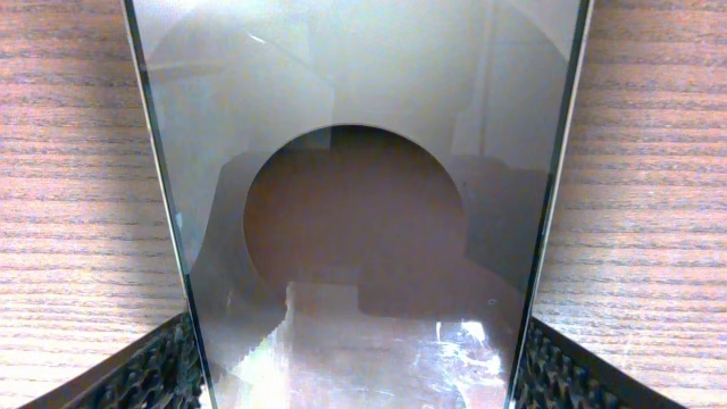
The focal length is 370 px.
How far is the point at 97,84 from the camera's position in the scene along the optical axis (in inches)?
2.93

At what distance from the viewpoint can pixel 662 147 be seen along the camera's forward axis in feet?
0.255

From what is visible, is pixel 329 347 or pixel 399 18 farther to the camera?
pixel 329 347

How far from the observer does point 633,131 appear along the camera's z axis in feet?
0.251

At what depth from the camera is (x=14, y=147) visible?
0.079 meters

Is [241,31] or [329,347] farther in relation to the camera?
[329,347]

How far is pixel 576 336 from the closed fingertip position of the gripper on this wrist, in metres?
0.056

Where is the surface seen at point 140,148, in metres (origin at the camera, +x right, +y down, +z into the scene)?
(-0.049, -0.012, 0.079)

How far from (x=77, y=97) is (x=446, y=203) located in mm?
79

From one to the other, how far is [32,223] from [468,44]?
0.341ft

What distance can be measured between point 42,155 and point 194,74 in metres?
0.043

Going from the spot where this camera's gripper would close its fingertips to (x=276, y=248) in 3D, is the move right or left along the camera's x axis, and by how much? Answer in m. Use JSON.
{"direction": "left", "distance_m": 0.018}

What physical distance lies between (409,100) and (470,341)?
58 mm

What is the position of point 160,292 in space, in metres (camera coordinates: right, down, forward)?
(-0.052, 0.022, 0.092)

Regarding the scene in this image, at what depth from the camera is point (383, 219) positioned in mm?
78

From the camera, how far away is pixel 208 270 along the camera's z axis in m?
0.082

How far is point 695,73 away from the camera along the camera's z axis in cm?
7.2

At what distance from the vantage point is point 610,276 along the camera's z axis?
8.9cm

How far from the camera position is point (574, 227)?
85mm

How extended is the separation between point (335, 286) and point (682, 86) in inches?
3.25

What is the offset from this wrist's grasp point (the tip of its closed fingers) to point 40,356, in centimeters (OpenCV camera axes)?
(-8.9, 0.8, 0.5)

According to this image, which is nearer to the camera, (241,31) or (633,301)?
(241,31)

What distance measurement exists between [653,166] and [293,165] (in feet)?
0.253

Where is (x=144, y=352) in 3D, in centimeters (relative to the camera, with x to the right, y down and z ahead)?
(-4.1, 2.7, 6.7)
